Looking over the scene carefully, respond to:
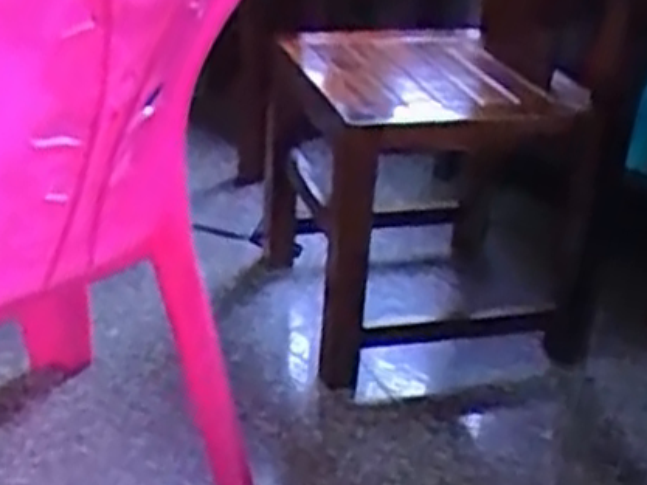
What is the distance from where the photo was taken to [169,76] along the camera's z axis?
824 millimetres

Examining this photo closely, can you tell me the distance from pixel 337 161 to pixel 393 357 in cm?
29.9

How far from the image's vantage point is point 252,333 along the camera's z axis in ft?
5.05

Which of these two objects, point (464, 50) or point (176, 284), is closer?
point (176, 284)

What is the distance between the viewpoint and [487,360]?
1.47m

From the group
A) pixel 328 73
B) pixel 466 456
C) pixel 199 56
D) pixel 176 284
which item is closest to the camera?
pixel 199 56

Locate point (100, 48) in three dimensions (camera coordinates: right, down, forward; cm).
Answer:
(-15.7, -13.6, 71.8)

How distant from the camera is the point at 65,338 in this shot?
4.525ft

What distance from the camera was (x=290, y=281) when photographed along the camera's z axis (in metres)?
1.62

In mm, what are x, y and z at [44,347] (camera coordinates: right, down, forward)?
(-383, 145, 1400)

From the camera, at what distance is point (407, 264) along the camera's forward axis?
1.75 metres

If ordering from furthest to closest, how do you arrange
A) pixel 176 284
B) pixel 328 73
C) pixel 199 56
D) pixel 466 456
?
1. pixel 328 73
2. pixel 466 456
3. pixel 176 284
4. pixel 199 56

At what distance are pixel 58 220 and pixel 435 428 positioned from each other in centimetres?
67.8

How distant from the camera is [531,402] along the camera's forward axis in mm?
1409

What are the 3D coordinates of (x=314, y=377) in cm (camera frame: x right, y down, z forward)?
(-1.3, 19.2, 146.6)

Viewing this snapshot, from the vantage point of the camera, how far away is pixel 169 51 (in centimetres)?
79.5

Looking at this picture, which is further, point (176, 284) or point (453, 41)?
point (453, 41)

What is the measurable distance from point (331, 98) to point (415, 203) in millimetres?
475

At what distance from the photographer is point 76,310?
1362 mm

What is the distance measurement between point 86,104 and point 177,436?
0.66 meters

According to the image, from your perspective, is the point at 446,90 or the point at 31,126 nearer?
the point at 31,126

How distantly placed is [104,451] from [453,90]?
65.7 centimetres

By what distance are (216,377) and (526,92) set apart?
21.95 inches
